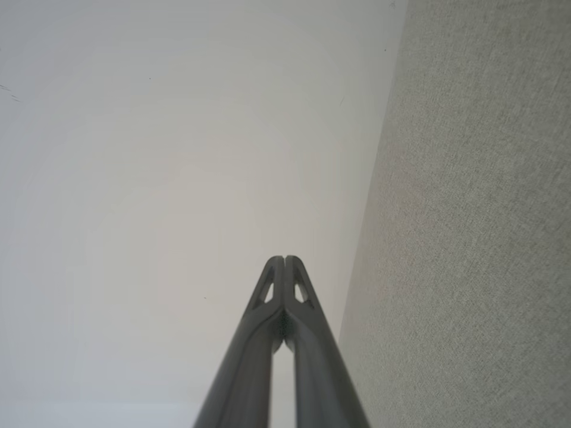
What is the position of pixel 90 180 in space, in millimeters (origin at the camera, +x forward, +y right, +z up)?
(546, -367, 63)

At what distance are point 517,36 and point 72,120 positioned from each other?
0.601 m

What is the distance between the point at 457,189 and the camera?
0.201 m

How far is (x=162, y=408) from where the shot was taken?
32.33 inches

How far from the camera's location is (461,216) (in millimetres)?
196

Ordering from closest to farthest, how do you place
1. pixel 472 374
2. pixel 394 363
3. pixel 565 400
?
pixel 565 400, pixel 472 374, pixel 394 363

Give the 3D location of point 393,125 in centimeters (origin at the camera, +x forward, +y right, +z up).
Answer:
(32.8, 12.1, 9.9)

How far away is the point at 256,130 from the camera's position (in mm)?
547

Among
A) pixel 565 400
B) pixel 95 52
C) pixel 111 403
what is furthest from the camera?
pixel 111 403

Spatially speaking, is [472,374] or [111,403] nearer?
[472,374]

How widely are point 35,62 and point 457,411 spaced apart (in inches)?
26.96

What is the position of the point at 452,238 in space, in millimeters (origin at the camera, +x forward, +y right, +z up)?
(205, 117, -17)

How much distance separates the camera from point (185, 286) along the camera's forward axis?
0.662 meters

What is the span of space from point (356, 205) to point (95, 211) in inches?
20.90

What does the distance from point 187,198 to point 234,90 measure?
0.742 ft

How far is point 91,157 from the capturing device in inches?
20.78

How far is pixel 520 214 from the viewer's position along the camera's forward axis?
0.494 ft

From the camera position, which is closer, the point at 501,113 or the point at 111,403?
the point at 501,113

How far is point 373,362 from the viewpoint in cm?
36.6

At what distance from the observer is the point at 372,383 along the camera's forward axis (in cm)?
37.1

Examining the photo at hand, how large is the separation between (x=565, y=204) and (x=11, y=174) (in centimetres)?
74.4

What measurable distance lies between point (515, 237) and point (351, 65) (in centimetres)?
45.2

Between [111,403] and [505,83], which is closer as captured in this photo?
[505,83]
